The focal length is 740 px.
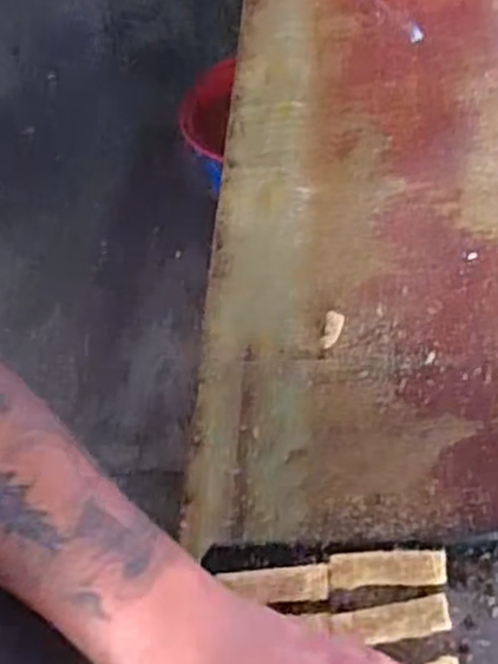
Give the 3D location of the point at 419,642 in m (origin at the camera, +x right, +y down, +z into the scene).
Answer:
(0.105, 0.183, 0.474)

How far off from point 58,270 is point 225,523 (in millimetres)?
1467

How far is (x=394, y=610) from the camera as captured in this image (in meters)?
0.48

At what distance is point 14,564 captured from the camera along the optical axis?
0.38 meters

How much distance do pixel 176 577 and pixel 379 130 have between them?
0.53 m

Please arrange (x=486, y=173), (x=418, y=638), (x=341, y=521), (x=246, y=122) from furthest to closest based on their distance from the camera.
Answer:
1. (x=246, y=122)
2. (x=486, y=173)
3. (x=341, y=521)
4. (x=418, y=638)

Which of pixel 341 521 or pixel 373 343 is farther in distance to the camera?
pixel 373 343

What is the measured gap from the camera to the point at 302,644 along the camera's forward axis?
16.20 inches

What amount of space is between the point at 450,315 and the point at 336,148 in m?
0.24

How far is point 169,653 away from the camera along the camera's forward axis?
387mm

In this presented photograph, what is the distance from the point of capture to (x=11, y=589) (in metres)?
0.39

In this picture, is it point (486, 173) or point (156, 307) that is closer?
point (486, 173)

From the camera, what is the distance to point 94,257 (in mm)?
1903

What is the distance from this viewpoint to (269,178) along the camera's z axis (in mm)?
765

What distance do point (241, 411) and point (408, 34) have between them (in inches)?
20.83

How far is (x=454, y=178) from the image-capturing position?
71.5 centimetres

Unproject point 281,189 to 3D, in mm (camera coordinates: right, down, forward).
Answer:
(34, -149, 756)

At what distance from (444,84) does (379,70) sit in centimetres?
8.0

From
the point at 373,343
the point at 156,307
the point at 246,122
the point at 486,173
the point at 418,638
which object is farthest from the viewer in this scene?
the point at 156,307

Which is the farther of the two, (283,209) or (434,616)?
(283,209)

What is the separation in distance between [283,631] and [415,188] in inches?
17.59

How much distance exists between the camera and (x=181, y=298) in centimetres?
175.7

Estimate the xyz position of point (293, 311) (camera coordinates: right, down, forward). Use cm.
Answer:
(4.1, -2.0, 66.6)
